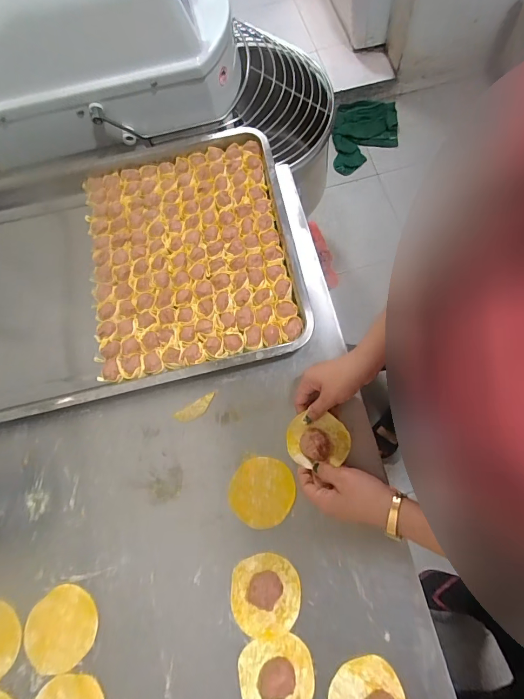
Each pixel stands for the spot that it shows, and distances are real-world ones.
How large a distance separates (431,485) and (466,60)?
5.454 ft

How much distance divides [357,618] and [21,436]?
0.53m

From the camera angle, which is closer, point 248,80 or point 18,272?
point 248,80

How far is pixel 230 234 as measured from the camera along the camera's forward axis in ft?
1.85

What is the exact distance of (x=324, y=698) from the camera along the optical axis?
0.46 metres

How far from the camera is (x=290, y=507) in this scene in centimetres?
50.2

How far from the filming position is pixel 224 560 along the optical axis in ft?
1.67

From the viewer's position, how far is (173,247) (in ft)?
1.88

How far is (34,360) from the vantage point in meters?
0.82

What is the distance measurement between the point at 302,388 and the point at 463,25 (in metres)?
1.62

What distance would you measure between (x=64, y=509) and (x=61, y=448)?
0.251ft

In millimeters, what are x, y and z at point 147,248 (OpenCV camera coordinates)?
(-174, -166, 585)

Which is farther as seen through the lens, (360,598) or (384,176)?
(384,176)

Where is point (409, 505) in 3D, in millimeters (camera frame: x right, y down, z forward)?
(157, 156, 394)

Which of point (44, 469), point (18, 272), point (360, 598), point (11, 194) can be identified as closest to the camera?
point (360, 598)

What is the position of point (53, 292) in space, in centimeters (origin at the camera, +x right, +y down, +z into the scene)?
(-44.7, -13.9, 86.1)

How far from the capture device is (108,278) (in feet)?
1.89

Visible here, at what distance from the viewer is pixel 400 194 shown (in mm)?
1404

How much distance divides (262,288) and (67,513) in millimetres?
385

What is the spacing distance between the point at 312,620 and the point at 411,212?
1.39 meters

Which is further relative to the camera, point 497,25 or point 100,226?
point 497,25

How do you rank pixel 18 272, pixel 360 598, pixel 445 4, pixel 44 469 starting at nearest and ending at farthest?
pixel 360 598 < pixel 44 469 < pixel 18 272 < pixel 445 4

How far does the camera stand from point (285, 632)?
47.7 cm
